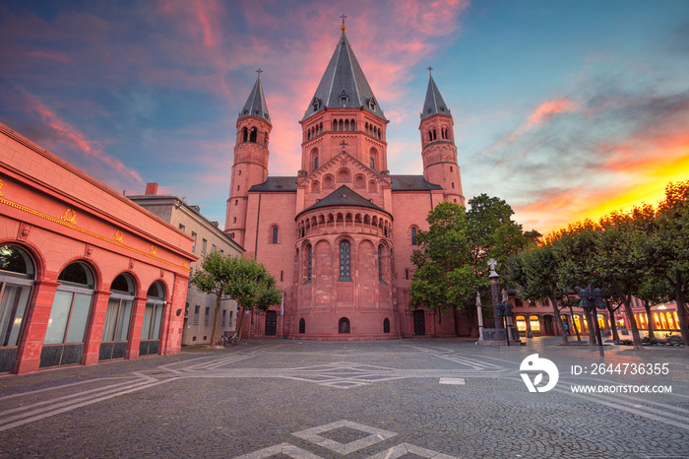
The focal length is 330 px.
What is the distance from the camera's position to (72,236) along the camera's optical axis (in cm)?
1190

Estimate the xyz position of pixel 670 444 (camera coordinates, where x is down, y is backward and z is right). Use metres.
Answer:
(2.71, -4.13, 4.11)

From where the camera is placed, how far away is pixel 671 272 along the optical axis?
56.4 feet

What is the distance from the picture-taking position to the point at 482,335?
86.5 ft

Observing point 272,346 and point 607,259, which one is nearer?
point 607,259

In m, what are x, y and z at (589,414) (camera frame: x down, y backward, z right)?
(3.24, -5.75, 4.29)

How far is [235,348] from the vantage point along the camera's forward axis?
25.4 meters

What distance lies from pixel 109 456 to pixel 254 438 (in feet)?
5.66

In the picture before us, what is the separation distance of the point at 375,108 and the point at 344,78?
7232 millimetres

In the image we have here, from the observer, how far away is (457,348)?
23734 mm

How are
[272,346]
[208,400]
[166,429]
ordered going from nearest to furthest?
[166,429] < [208,400] < [272,346]

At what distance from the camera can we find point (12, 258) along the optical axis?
10.3 metres

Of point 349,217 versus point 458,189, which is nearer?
point 349,217

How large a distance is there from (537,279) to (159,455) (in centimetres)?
2537

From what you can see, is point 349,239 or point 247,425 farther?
point 349,239

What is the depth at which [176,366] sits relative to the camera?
13289mm

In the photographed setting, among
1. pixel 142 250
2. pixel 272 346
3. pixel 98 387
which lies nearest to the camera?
pixel 98 387

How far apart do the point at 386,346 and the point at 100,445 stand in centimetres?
2477

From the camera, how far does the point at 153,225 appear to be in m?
16.8

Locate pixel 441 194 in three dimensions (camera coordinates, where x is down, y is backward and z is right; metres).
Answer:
(-5.10, -47.81, 14.14)

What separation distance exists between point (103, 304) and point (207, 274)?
40.4ft

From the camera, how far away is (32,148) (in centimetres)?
1064

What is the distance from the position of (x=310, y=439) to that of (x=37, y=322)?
451 inches
